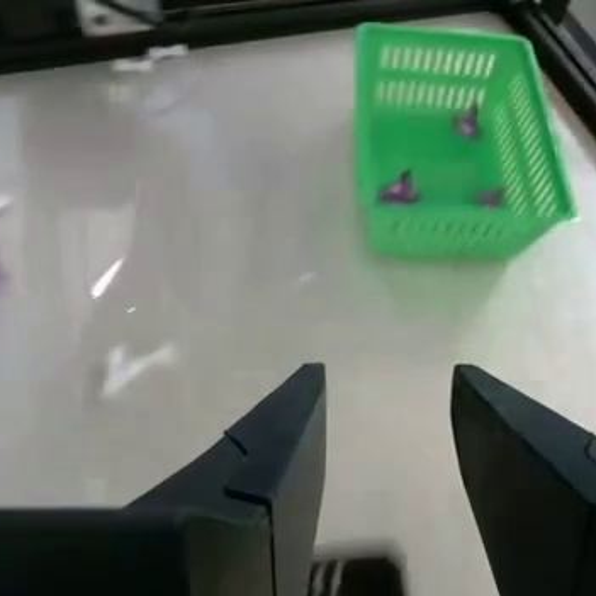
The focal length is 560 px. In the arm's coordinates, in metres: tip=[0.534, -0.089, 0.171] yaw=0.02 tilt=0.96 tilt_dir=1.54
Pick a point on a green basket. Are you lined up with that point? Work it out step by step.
Green basket: at (457, 143)
Going straight down, the gripper lands at: (350, 550)
Gap right in the image ≈ 0.072 m
Gap up in the image ≈ 0.256 m
Image right, in the arm's axes = (cos(yaw), sin(yaw)) = (cos(0.02), sin(0.02)) = (1.000, 0.020)
Image up, in the arm's axes = (-sin(yaw), cos(yaw)) = (-0.020, 1.000)
Move = gap right × image right + gap up × image up = 0.072 × (1.000, 0.020) + 0.256 × (-0.020, 1.000) = (0.067, 0.257) m
New position = tip + move = (0.534, -0.089) + (0.067, 0.257) = (0.601, 0.168) m
Distance to move = √(0.067² + 0.257²) = 0.266 m
Lined up (within 0.02 m)? 0.266 ≥ 0.02, so no
